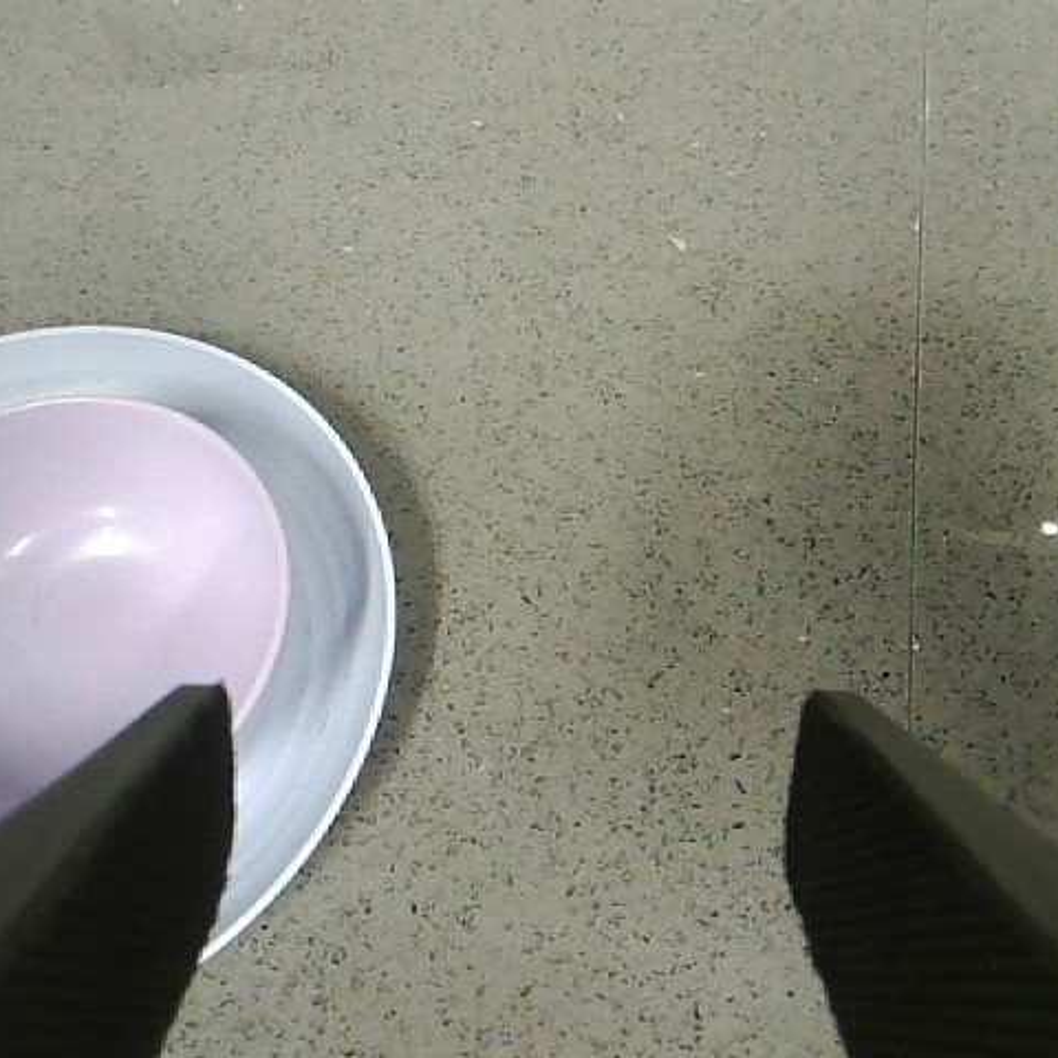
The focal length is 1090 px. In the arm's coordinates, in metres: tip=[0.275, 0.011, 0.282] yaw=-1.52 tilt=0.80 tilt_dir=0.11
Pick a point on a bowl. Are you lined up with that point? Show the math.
Bowl: at (71, 556)
Going straight down, the gripper lands at: (550, 906)
Error right in the picture ≈ -0.153 m
Error up in the picture ≈ 0.105 m
Picture right, in the arm's axes = (cos(yaw), sin(yaw)) = (cos(-1.52), sin(-1.52)) = (0.051, -0.999)
Picture up, in the arm's axes = (-sin(yaw), cos(yaw)) = (0.999, 0.051)
Move = error right × picture right + error up × picture up = -0.153 × (0.051, -0.999) + 0.105 × (0.999, 0.051) = (0.097, 0.158) m
Target = tip + move = (0.275, 0.011) + (0.097, 0.158) = (0.372, 0.169) m
Distance to move = √(0.097² + 0.158²) = 0.185 m
Lined up (within 0.02 m)? 0.185 ≥ 0.02, so no
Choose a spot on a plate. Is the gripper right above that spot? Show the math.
Plate: at (303, 743)
Going straight down, the gripper lands at: (550, 906)
Error right in the picture ≈ -0.073 m
Error up in the picture ≈ 0.045 m
Picture right, in the arm's axes = (cos(yaw), sin(yaw)) = (cos(-1.52), sin(-1.52)) = (0.051, -0.999)
Picture up, in the arm's axes = (-sin(yaw), cos(yaw)) = (0.999, 0.051)
Move = error right × picture right + error up × picture up = -0.073 × (0.051, -0.999) + 0.045 × (0.999, 0.051) = (0.041, 0.075) m
Target = tip + move = (0.275, 0.011) + (0.041, 0.075) = (0.316, 0.086) m
Distance to move = √(0.041² + 0.075²) = 0.085 m
Lined up (within 0.02 m)? 0.085 ≥ 0.02, so no
